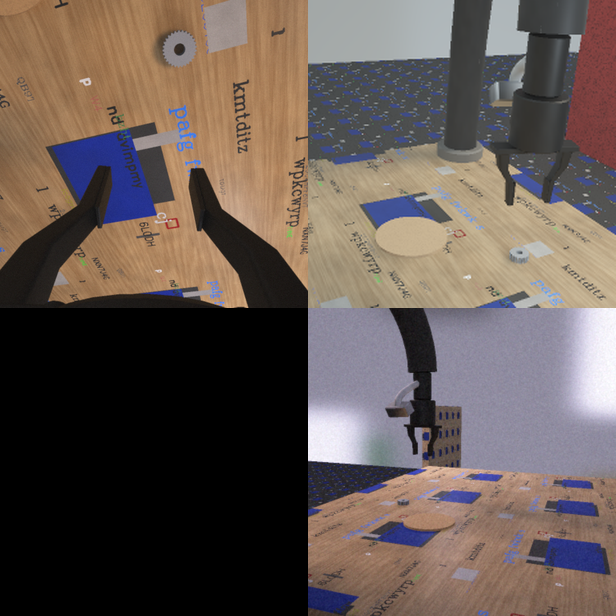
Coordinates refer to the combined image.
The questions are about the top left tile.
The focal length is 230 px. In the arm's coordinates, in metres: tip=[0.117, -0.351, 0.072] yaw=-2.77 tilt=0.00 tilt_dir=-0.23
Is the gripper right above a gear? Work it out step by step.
Gear: pixel (187, 51)
Going straight down, the gripper lands at: (152, 103)
Gap right in the image: about 0.025 m
Gap up in the image: about 0.044 m
Image right, in the arm's axes = (cos(yaw), sin(yaw)) = (cos(-2.77), sin(-2.77)) = (-0.932, -0.363)
Image up, in the arm's axes = (-sin(yaw), cos(yaw)) = (0.363, -0.932)
Move = gap right * image right + gap up * image up = 0.025 * (-0.932, -0.363) + 0.044 * (0.363, -0.932) = (-0.007, -0.050) m
New position = tip + move = (0.117, -0.351) + (-0.007, -0.050) = (0.110, -0.401) m
Length of the move = sqrt((-0.007)^2 + (-0.050)^2) = 0.050 m
Lined up (within 0.02 m)? 0.050 >= 0.02, so no
